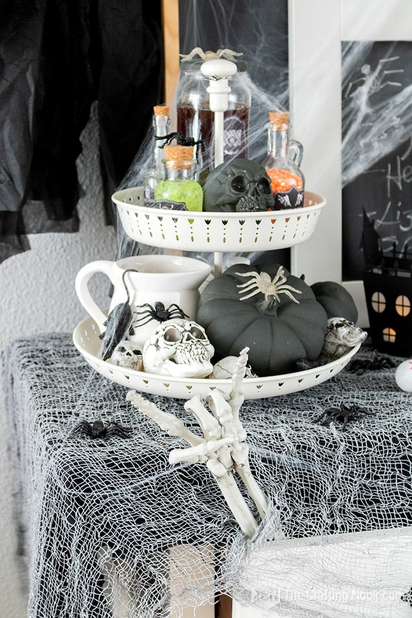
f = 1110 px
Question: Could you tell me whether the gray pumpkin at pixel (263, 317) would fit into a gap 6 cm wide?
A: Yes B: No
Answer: B

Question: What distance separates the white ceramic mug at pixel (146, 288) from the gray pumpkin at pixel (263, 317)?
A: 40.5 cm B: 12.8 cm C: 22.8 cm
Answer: B

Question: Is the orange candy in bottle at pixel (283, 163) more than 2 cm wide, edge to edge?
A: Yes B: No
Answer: A

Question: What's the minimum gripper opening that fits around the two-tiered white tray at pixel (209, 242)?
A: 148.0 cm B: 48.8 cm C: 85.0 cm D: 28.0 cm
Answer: D

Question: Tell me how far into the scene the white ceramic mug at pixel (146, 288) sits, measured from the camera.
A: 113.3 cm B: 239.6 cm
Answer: A

